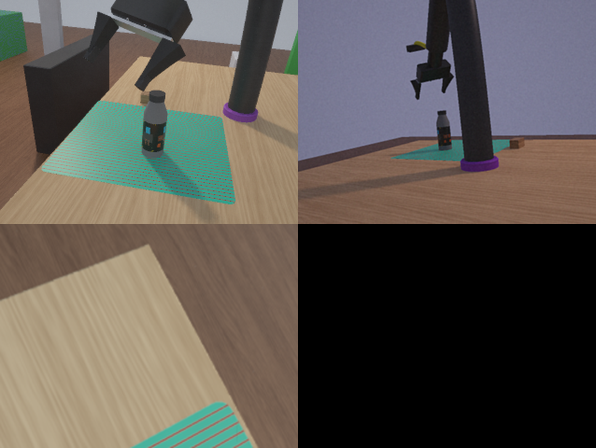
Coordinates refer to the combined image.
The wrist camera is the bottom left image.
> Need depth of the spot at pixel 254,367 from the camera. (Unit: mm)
approximately 1079 millimetres
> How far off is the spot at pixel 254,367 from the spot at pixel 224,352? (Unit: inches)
approximately 3.4 inches
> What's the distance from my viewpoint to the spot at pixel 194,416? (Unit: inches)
approximately 14.1 inches
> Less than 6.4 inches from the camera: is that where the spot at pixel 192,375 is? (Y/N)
N
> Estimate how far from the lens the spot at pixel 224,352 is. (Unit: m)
approximately 1.077 metres
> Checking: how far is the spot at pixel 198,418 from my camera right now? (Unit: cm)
approximately 35.8 centimetres
